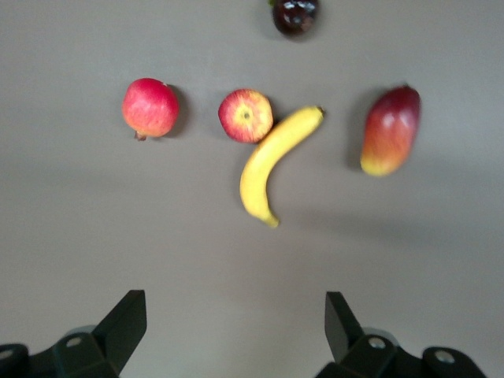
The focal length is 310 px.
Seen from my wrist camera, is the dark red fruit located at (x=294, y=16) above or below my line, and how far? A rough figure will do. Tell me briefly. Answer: Around 26 cm up, I think.
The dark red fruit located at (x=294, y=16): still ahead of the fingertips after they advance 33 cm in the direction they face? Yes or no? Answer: no
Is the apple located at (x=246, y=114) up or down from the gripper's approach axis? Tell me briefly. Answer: It's up.
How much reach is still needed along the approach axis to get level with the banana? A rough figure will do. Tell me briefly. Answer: That'd be 27 cm.
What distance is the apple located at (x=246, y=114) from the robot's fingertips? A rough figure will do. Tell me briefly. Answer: Estimated at 28 cm.
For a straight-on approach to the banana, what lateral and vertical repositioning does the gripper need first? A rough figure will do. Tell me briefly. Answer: 6 cm to the right and 12 cm up, roughly.
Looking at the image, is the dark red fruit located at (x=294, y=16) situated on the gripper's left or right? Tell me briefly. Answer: The dark red fruit located at (x=294, y=16)? right.
